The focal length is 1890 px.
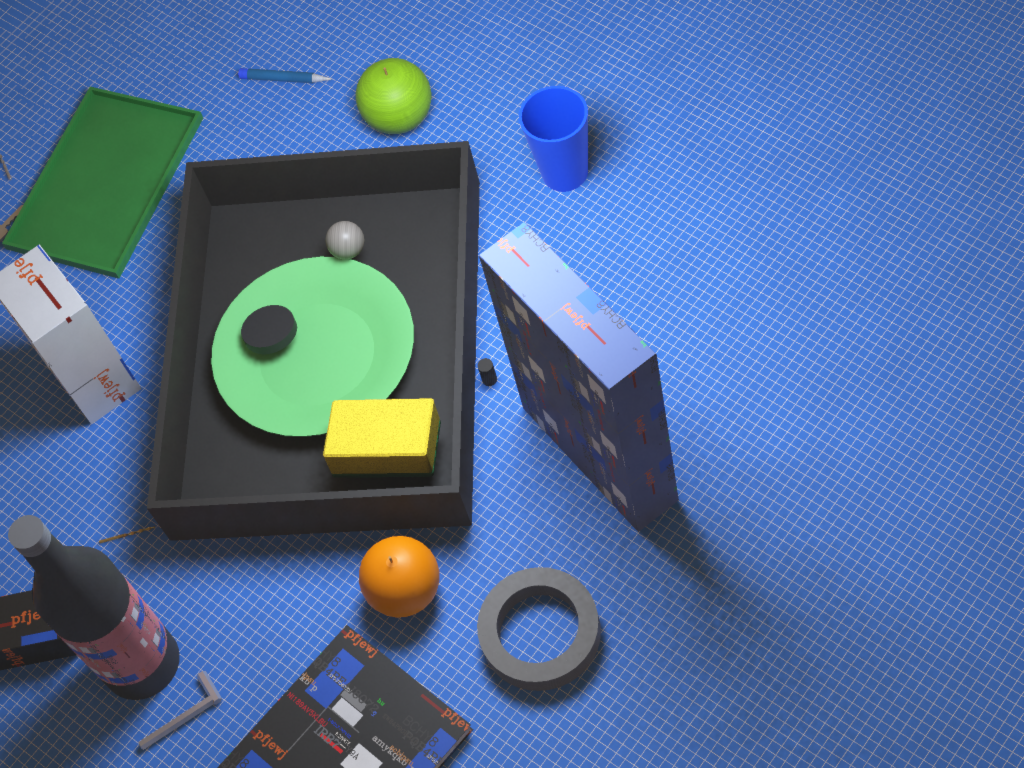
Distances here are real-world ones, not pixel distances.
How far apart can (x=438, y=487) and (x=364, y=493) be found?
0.070 metres

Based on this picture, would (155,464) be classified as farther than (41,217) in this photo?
No

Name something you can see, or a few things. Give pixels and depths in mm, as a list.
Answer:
- ball [344,240]: 1933 mm

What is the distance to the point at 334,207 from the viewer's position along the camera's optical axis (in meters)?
2.021

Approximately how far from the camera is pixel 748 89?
6.636 ft

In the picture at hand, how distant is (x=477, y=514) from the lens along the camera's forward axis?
1826 mm

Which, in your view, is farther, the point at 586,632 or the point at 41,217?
the point at 41,217

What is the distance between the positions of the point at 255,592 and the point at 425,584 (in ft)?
0.607

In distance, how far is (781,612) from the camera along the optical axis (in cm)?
173.5

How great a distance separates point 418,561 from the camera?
174.1 cm

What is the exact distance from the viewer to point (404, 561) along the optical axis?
173.8 centimetres

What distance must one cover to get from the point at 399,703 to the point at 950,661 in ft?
1.632

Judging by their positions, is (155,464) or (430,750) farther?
(155,464)

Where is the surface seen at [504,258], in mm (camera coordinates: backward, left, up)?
(-1623, 6, 108)

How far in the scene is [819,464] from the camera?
5.907 ft

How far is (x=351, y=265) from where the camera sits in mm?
1955

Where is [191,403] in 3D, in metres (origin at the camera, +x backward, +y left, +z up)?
(-1.929, 0.326, -0.020)

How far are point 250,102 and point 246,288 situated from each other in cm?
26.4
